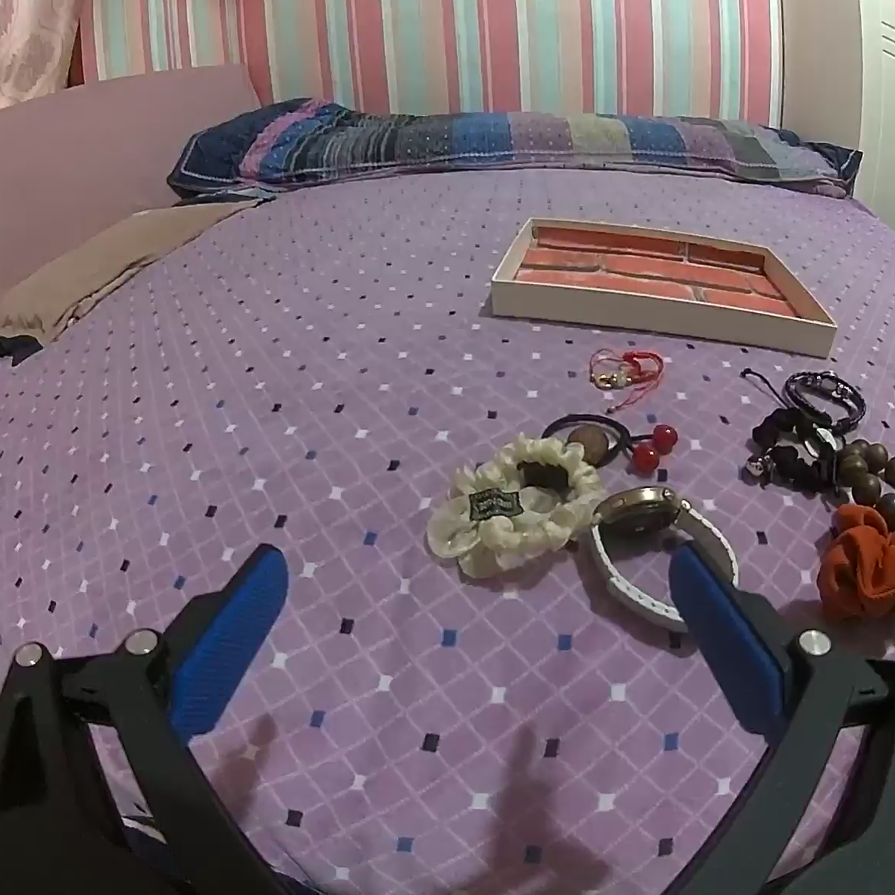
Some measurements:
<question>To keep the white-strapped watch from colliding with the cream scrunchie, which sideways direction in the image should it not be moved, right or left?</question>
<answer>left</answer>
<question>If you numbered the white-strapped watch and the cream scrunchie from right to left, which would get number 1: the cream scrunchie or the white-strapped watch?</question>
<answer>the white-strapped watch</answer>
